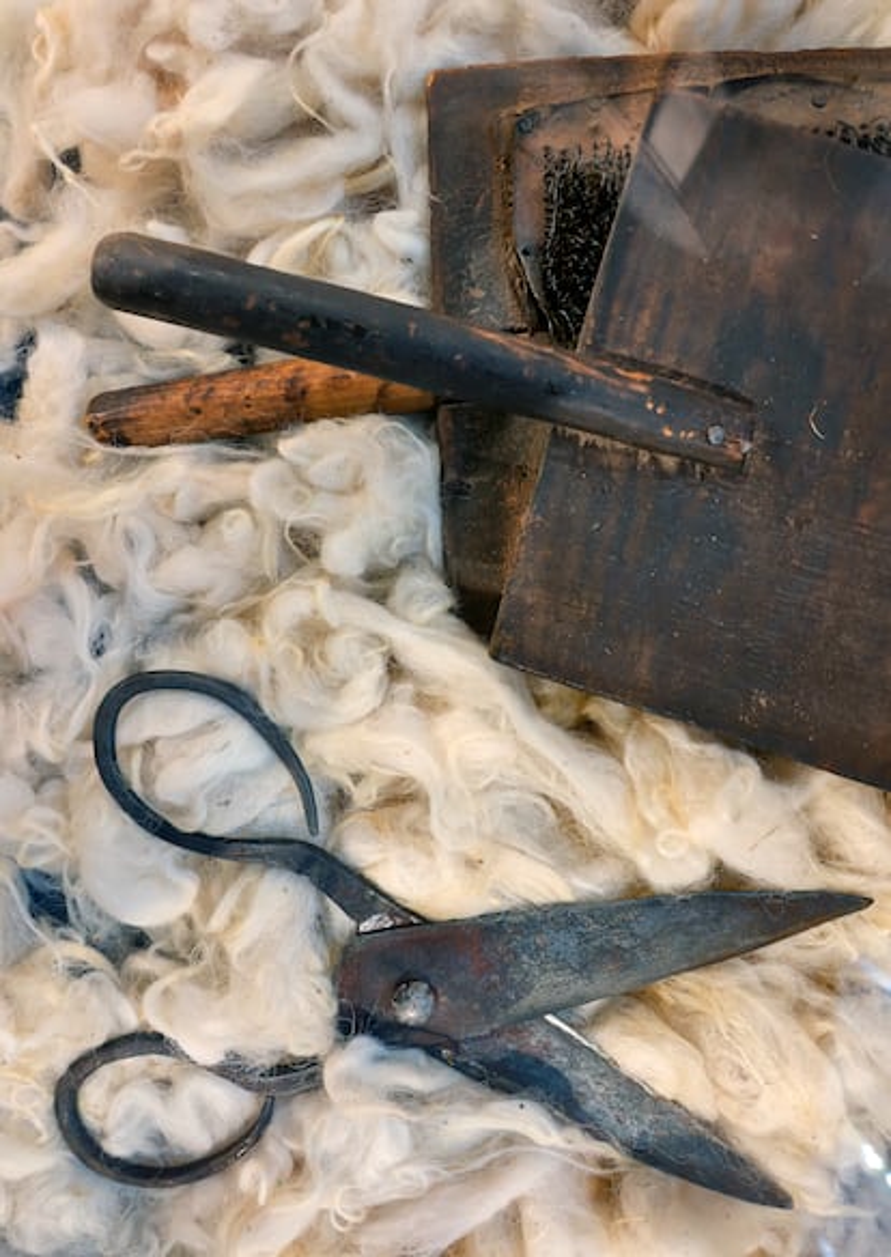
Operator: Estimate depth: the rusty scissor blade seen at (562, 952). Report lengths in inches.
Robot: I'd say 25.3 inches.
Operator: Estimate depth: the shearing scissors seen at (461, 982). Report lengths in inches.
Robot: I'd say 25.3 inches.
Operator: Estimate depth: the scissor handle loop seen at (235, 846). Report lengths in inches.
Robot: I'd say 25.5 inches.
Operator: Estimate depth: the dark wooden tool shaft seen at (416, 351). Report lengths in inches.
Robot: I'd say 22.3 inches.
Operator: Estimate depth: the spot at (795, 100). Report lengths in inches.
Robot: I'd say 24.7 inches.
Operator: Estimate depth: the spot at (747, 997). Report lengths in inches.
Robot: I'd say 25.3 inches.
